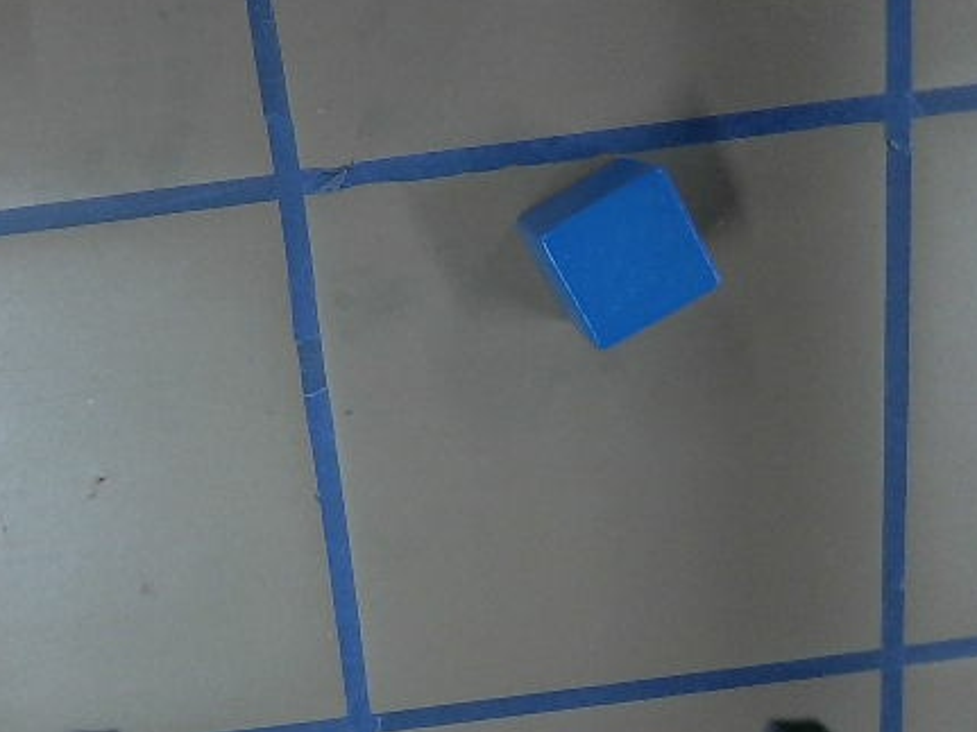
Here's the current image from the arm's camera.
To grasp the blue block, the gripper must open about 5.1 cm.
